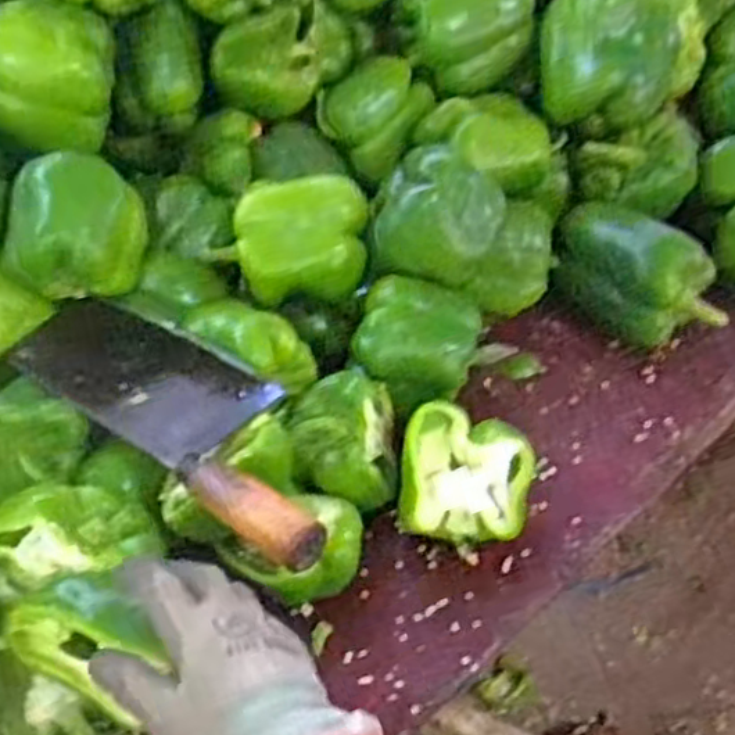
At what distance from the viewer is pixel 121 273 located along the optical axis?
67.3 cm

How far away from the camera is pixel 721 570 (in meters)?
0.990

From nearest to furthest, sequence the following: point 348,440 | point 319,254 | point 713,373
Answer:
point 348,440, point 319,254, point 713,373

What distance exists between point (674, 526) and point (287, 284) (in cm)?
57.3

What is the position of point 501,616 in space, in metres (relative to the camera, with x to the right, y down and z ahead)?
(0.087, 0.162, 0.600)

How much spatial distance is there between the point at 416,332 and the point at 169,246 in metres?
0.200

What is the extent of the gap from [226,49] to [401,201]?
0.613 ft

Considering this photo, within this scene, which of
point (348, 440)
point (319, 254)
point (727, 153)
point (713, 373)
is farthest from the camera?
point (727, 153)

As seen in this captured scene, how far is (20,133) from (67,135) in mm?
32

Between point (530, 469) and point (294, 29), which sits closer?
point (530, 469)

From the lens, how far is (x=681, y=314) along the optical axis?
74.1 centimetres

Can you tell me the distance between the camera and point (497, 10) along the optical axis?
2.588 feet

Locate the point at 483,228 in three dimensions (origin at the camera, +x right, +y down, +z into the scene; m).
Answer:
(0.081, -0.093, 0.690)

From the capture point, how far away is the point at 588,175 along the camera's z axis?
2.631ft

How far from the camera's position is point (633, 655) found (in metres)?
0.909

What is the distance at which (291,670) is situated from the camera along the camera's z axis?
1.496 feet

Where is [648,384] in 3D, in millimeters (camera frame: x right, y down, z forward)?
(219, 16, 748)

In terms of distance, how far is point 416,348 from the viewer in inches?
26.96

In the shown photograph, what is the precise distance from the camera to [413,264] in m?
0.697

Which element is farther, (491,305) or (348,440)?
(491,305)

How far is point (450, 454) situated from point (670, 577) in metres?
0.456

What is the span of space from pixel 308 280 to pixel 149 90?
0.219 m

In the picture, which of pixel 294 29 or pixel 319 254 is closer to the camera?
pixel 319 254
